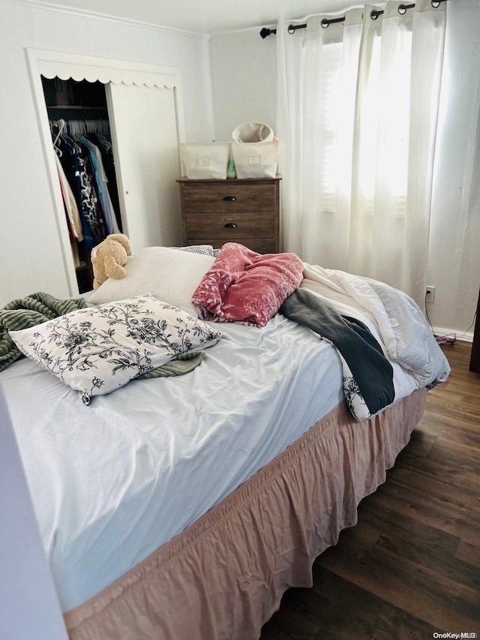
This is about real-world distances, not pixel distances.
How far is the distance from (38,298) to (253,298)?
92 centimetres

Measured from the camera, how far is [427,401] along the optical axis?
2541 mm

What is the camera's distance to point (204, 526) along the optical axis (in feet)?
3.93

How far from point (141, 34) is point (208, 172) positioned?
107 centimetres

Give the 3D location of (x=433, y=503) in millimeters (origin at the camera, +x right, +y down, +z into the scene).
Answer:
(762, 719, 1854)

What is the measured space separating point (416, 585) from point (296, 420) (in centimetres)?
67

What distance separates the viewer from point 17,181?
9.41 feet

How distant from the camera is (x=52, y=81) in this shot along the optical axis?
11.4 ft

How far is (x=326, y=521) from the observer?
1626 mm

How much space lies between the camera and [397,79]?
3.02 m

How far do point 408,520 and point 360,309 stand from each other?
0.83 meters

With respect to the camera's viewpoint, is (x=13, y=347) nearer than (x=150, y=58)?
Yes

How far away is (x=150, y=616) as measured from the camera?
1.05 metres

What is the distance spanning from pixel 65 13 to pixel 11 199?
3.92 ft

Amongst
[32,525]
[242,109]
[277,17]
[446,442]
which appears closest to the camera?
[32,525]

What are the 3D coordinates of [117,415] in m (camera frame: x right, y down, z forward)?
(-0.33, 0.26, 1.27)

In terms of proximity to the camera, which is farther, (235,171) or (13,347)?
(235,171)

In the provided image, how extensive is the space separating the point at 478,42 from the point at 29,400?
10.1ft

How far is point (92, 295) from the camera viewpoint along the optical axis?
2178mm

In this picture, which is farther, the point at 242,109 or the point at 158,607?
the point at 242,109

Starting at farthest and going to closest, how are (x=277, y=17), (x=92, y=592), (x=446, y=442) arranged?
(x=277, y=17) → (x=446, y=442) → (x=92, y=592)

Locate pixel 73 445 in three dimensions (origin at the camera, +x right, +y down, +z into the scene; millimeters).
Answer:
(-410, 307, 1158)

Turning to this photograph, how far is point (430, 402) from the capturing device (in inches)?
99.8
